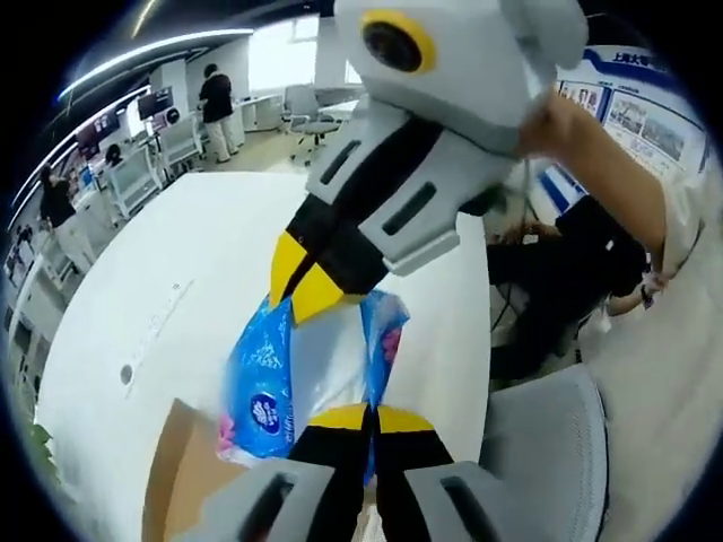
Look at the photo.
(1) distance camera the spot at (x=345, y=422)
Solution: around 8.7cm
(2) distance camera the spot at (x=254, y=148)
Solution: around 275.5cm
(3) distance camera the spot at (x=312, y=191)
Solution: around 10.5cm
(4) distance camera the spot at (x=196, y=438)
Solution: around 21.7cm
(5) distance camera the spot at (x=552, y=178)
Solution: around 176.1cm
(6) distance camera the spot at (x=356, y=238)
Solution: around 9.6cm
